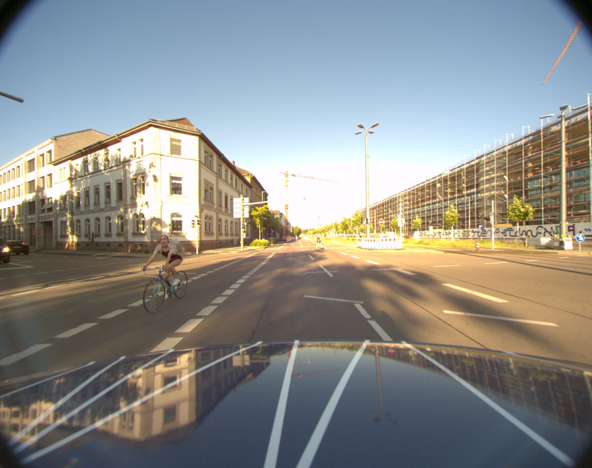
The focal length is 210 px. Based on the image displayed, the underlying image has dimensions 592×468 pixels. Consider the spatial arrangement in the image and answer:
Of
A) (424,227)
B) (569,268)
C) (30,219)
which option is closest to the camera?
(569,268)

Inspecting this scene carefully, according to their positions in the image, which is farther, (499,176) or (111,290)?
(499,176)

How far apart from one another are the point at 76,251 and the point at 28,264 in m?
15.1

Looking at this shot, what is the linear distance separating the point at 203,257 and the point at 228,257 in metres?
2.21

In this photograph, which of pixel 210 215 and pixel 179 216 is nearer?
pixel 179 216

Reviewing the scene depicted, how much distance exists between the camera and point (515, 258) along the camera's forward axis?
1260 cm

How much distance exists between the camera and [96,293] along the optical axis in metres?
6.23

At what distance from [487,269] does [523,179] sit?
49.2 m

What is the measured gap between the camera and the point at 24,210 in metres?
36.3

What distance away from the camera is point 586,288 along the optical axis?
226 inches

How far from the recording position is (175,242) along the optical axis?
2083cm

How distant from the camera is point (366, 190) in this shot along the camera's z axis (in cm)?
2097

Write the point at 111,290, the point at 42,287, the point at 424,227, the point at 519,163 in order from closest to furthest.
the point at 111,290 < the point at 42,287 < the point at 519,163 < the point at 424,227

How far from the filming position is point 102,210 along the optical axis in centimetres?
2408

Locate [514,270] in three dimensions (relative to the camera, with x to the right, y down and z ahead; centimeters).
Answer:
(891, 139, 854)

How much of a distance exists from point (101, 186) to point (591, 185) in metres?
68.4

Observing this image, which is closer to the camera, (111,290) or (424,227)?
(111,290)

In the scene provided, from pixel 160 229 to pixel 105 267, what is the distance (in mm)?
8238

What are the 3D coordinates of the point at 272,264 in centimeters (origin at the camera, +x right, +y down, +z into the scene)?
(-146, 163, 1221)

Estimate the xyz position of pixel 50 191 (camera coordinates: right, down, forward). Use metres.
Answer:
(-36.27, -6.55, 30.61)

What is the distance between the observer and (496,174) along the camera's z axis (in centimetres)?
4754

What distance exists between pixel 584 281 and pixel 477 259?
5.84 meters

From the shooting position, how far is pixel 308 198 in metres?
22.0
